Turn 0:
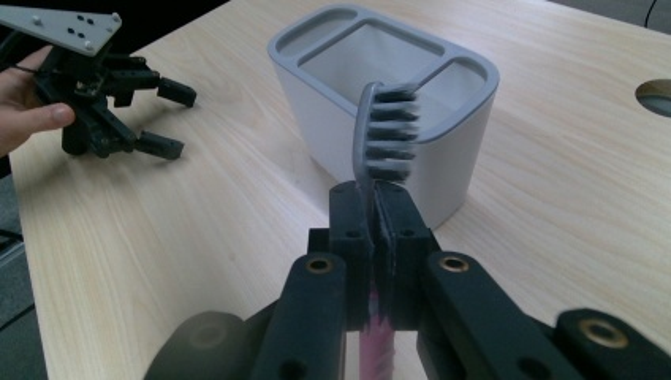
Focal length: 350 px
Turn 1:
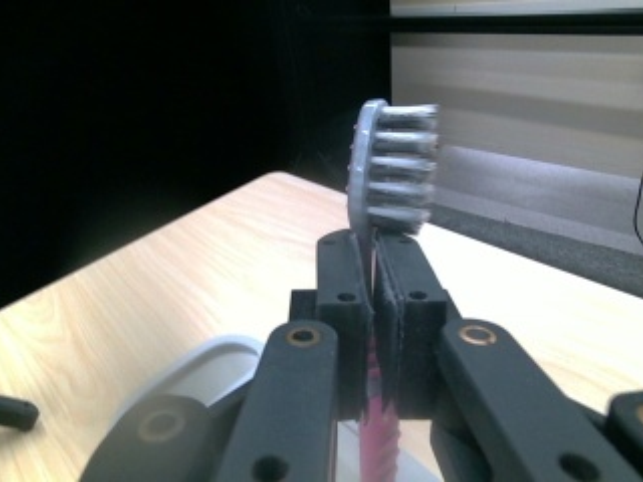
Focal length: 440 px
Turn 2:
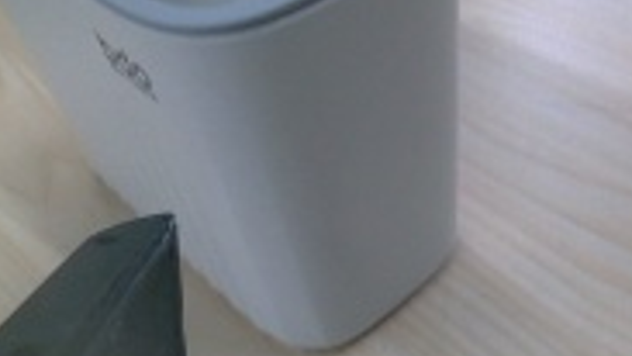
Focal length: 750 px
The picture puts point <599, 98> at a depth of 27.3 cm.
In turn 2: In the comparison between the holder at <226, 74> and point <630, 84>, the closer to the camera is the holder at <226, 74>.
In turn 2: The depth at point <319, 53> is 14.4 cm.
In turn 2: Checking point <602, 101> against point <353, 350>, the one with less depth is point <353, 350>.
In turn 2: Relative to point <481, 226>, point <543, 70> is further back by 5.3 cm.
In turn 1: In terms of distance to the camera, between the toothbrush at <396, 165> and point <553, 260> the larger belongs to point <553, 260>.
